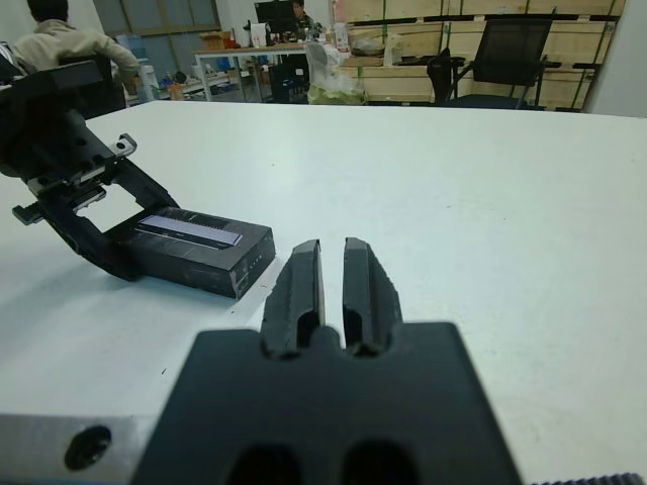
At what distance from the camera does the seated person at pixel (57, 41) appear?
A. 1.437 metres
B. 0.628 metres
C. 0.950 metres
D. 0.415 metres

A.

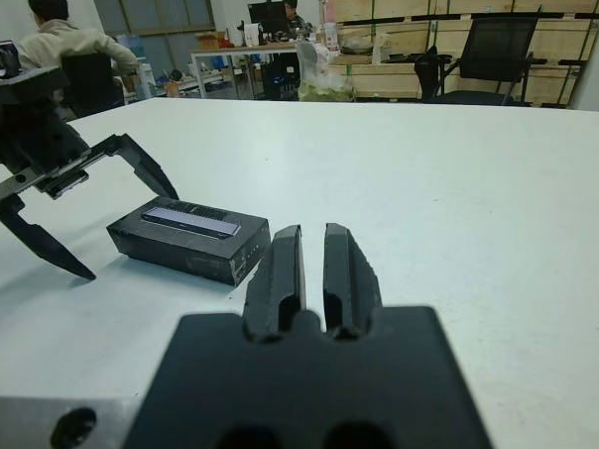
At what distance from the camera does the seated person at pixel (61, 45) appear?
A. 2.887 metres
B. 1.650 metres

B.

